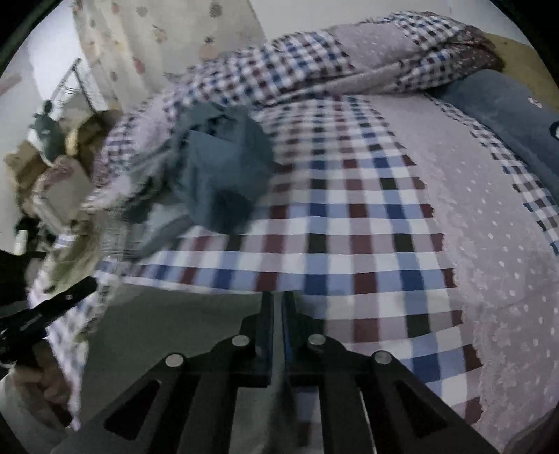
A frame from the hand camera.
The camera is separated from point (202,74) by 56.5 centimeters.
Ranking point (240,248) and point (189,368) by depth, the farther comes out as point (240,248).
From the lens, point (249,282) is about 22.2 centimeters away.
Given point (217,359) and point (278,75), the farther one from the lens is point (278,75).
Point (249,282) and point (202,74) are 76.9 centimeters apart.
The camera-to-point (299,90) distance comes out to 51.9 centimeters.
